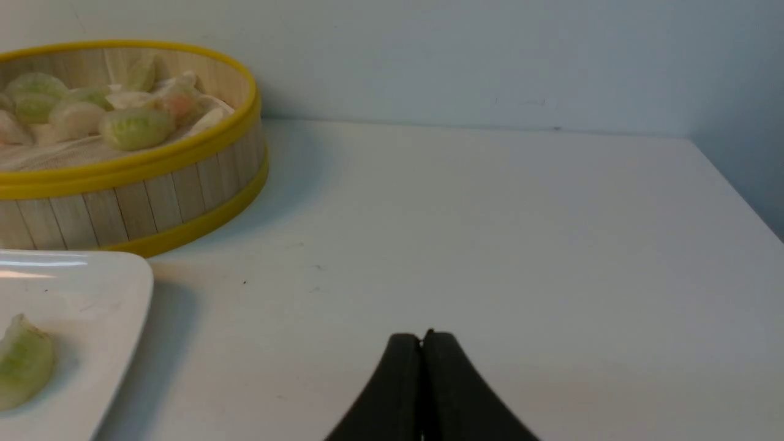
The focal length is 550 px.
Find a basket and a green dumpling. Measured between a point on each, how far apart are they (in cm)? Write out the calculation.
Basket: pixel (153, 196), depth: about 36.9 cm
Green dumpling: pixel (22, 362), depth: about 27.9 cm
Difference in the image plane: about 9.2 cm
Depth difference = 36.9 - 27.9 = 9.0 cm
Straight-line distance = sqrt(difference in the image plane^2 + depth difference^2) = sqrt(9.2^2 + 9.0^2) = 12.9 cm
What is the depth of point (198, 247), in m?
0.399
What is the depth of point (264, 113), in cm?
58.9
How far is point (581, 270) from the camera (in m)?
0.400
